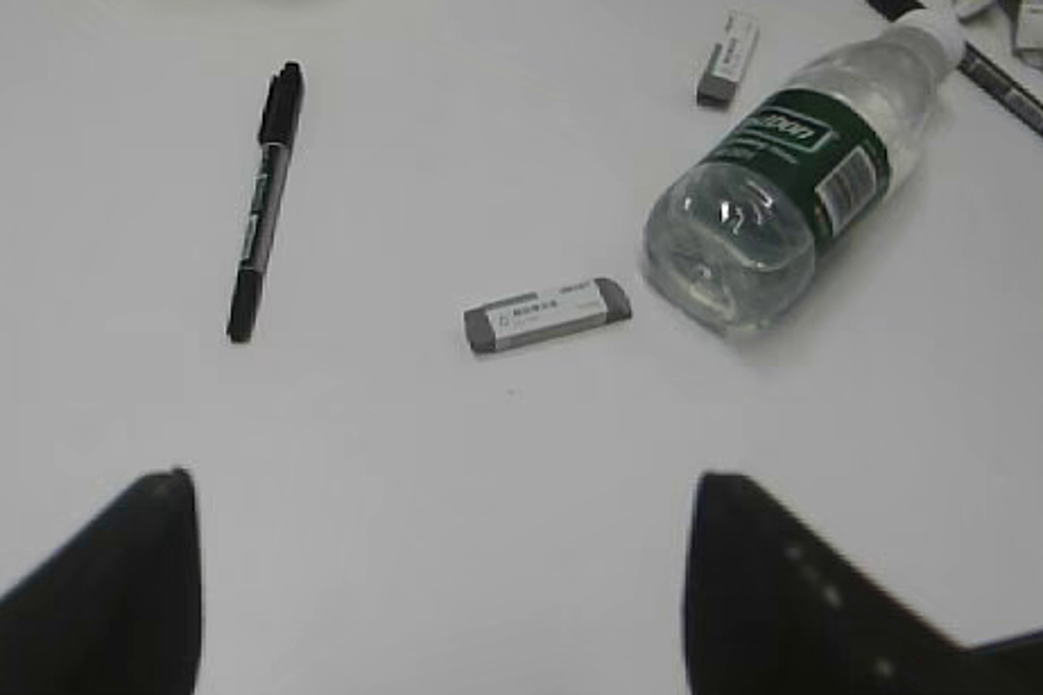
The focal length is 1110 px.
> How wide does the bottle measure in inches? Tell me briefly.
Close to 2.1in.
> How much is the distance from the bottle seen at (790, 168) to the pen seen at (263, 200) in inches? Tell me briefly.
Somewhere around 7.8in.
> Quick one: depth of the pen in inches? Tell me briefly.
The pen sits about 17.4in away.
> Find the distance between the eraser and the camera. Give it in inches. Tell me briefly.
I'd say 16.2in.
